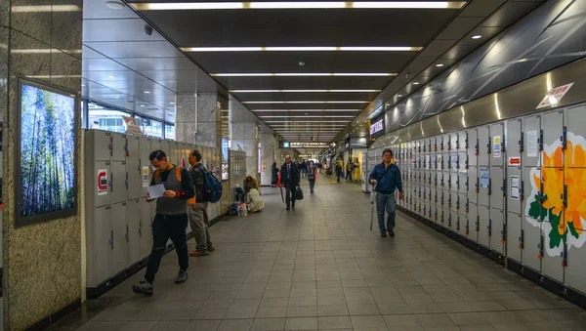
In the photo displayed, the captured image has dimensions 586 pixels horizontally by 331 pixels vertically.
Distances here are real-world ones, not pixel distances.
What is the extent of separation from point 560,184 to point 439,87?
540cm

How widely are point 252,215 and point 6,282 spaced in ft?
28.5

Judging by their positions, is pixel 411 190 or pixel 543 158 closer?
pixel 543 158

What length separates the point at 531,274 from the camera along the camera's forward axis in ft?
16.1

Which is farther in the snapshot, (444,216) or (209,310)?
(444,216)

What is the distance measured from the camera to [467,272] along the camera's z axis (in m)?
5.34

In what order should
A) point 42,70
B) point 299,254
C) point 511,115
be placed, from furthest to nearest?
point 299,254 > point 511,115 > point 42,70

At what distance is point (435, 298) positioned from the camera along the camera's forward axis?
14.2 ft

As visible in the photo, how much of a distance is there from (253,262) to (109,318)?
256cm

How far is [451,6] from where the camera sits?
212 inches

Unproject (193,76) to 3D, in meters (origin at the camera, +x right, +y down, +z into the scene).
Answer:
(-2.57, -2.30, 9.40)

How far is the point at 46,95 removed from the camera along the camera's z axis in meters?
3.73

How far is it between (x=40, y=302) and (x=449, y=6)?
6346 mm

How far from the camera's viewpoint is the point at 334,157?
51.9 meters

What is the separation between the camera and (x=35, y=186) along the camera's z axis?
11.7 feet

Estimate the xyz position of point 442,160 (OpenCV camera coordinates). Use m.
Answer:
(3.37, -0.11, 8.16)

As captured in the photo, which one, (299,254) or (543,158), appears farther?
(299,254)

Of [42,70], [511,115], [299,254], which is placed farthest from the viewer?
[299,254]

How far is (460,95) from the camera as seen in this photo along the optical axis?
305 inches

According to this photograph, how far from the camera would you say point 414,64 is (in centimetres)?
854

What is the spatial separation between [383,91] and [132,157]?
27.2ft

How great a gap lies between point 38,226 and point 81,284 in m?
1.11

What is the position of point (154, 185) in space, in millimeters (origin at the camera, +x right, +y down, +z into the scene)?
(-1790, 253, 4695)
